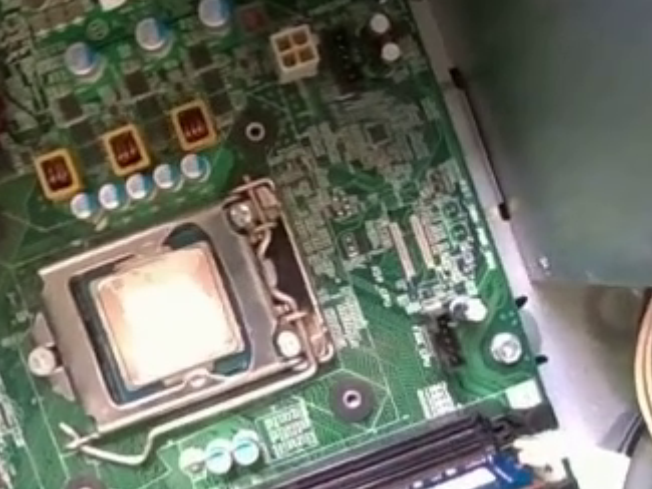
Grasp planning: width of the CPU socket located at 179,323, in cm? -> 7.1
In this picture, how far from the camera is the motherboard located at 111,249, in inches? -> 8.0
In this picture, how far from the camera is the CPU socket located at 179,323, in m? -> 0.204
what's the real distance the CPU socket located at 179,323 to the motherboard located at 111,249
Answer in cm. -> 2.6
